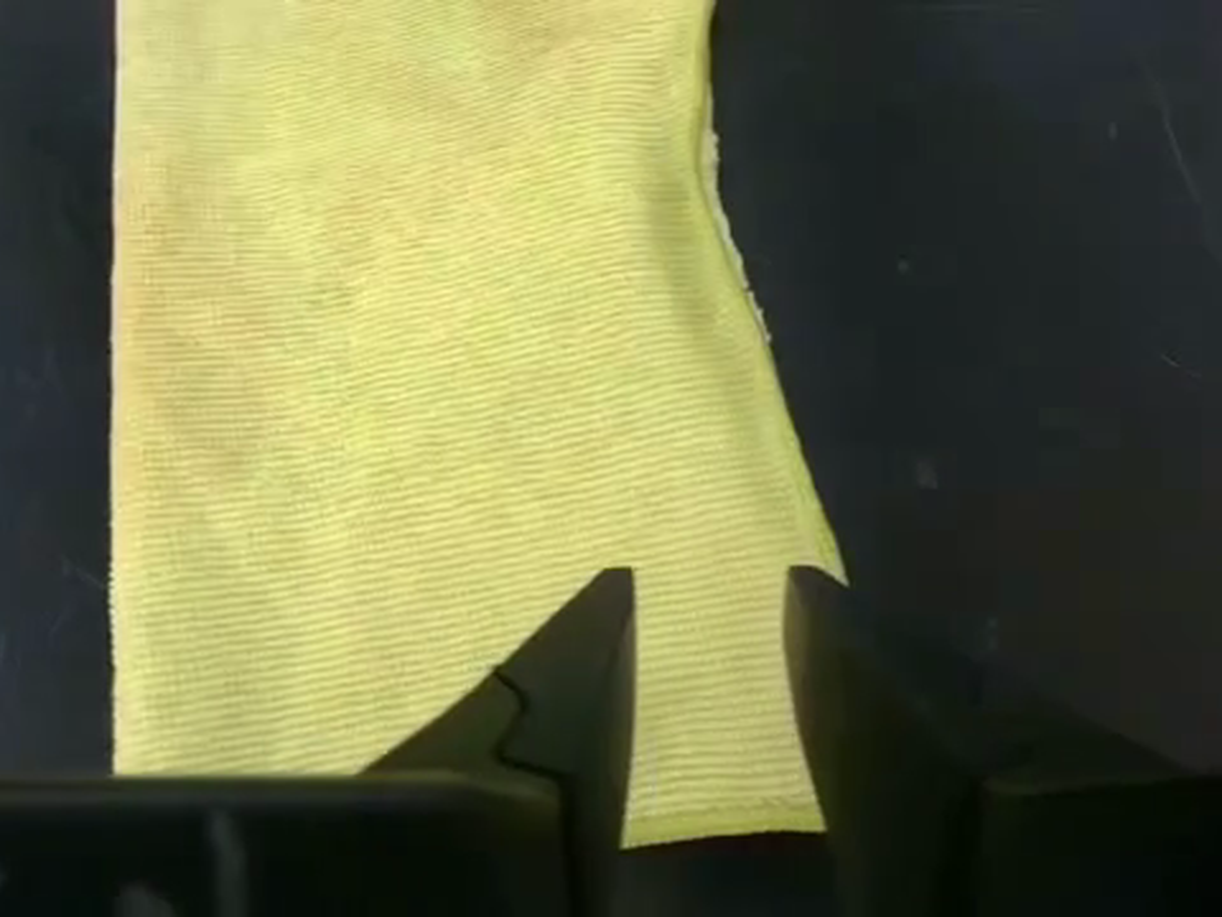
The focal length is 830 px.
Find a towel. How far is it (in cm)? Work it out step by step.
Pixel: (446, 416)
Edge pixels: (113, 421), (787, 421)
Apparent span = 787 - 113 = 674 px
Actual span ≈ 15.2 cm
Depth = focal length · actual span / apparent span = 830 · 15.2 / 674 = 18.7 cm
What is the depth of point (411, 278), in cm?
18.6
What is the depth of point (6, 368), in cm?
20.1
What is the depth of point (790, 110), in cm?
19.7
